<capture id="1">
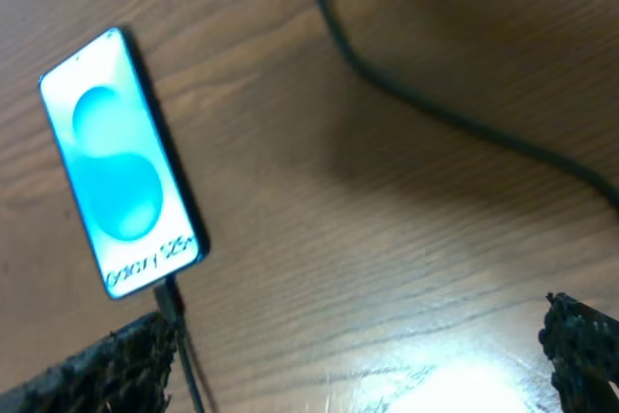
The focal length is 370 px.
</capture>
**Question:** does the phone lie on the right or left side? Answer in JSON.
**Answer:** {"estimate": "left"}

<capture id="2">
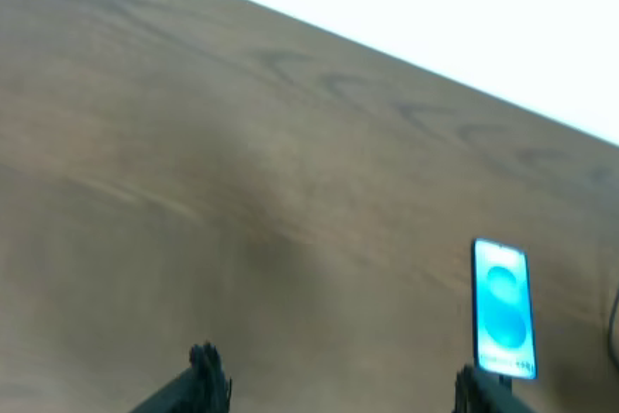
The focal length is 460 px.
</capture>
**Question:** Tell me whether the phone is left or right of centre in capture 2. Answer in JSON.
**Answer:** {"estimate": "right"}

